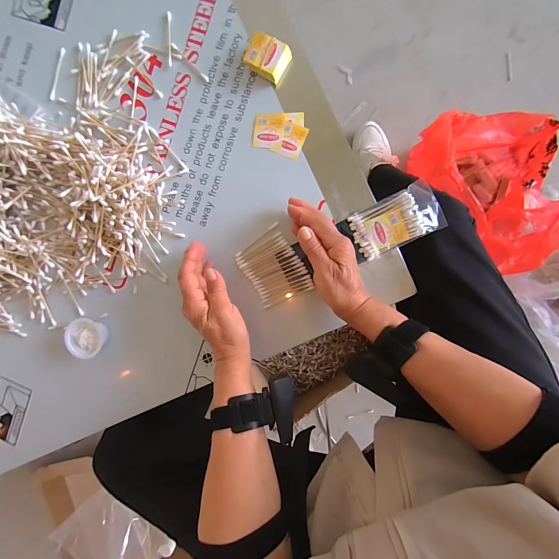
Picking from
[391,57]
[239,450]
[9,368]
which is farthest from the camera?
[391,57]

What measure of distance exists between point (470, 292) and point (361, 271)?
0.12m

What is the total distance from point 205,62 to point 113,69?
0.430 ft

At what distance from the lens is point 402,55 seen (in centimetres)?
79.6

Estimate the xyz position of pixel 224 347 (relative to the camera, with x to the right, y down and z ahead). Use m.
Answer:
(-0.062, 0.076, 0.332)

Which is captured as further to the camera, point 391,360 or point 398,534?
point 391,360

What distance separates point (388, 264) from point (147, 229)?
324mm

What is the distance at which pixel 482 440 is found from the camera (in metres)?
0.25

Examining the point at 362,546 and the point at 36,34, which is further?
the point at 36,34

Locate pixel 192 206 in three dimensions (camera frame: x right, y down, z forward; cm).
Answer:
(-12.1, -10.1, 41.2)

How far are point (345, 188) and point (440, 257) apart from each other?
14.5 centimetres

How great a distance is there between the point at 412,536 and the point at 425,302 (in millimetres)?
245

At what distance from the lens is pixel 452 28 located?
803mm

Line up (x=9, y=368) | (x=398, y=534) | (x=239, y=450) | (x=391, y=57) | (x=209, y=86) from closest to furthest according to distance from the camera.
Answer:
(x=398, y=534)
(x=239, y=450)
(x=209, y=86)
(x=9, y=368)
(x=391, y=57)

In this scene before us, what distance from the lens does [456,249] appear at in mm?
357

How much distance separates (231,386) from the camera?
0.33m

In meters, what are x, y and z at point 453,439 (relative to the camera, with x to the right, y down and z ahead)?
(0.171, 0.158, 0.292)

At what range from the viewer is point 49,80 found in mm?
427

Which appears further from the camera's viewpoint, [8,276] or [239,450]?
[8,276]

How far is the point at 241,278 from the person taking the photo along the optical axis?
401mm

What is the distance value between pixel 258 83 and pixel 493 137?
1.690 ft

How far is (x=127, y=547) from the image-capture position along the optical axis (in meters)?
0.81

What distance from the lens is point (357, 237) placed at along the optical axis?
0.38 meters
